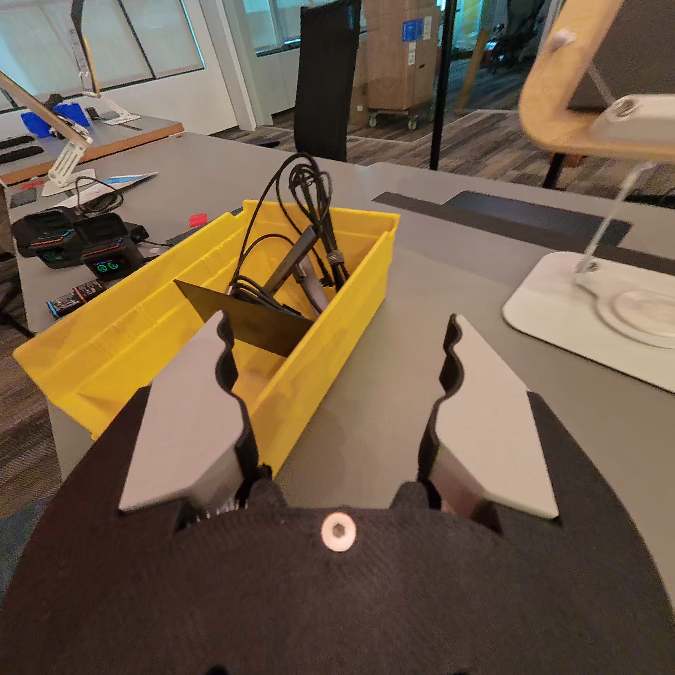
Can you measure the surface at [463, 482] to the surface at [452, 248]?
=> Approximately 16 in
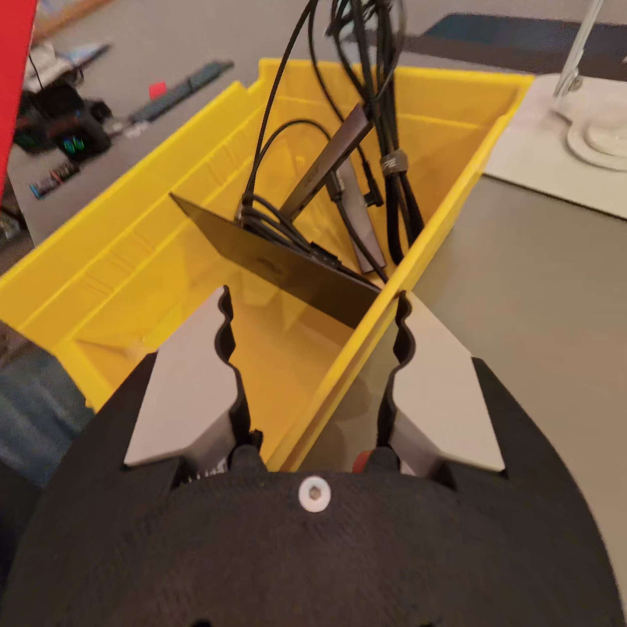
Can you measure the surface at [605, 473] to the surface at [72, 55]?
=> Approximately 58 in
